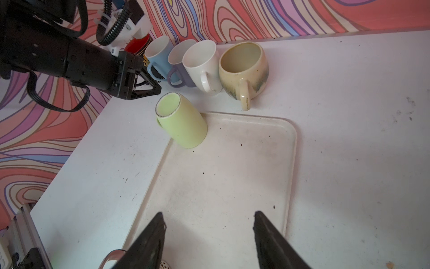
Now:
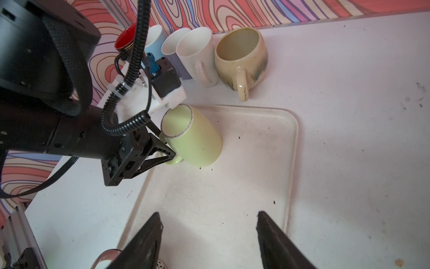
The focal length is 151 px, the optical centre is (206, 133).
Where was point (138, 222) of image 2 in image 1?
[143, 223]
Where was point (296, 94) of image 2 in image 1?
[295, 104]
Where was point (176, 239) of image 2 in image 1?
[180, 241]
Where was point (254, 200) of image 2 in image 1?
[254, 204]
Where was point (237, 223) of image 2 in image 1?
[238, 226]
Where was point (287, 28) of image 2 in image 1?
[288, 42]
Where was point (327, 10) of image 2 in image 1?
[324, 25]
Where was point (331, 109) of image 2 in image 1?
[327, 120]
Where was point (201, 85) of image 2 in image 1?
[205, 93]
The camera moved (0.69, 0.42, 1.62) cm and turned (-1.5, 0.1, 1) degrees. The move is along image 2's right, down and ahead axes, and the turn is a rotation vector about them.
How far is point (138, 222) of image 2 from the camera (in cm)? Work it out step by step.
Match in image 1: (143, 223)
Lens distortion: small, but non-square pixels can throw off triangulation
Depth by eye ≈ 30.0 cm
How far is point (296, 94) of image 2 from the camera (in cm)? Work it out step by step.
Match in image 1: (295, 104)
Lens distortion: small
Without the rotation = (295, 104) rotated by (1.5, -0.1, -1) degrees = (295, 98)
Shift in y = 98 - 94 = 4 px, too small to triangulate
Depth by eye ≈ 28.3 cm
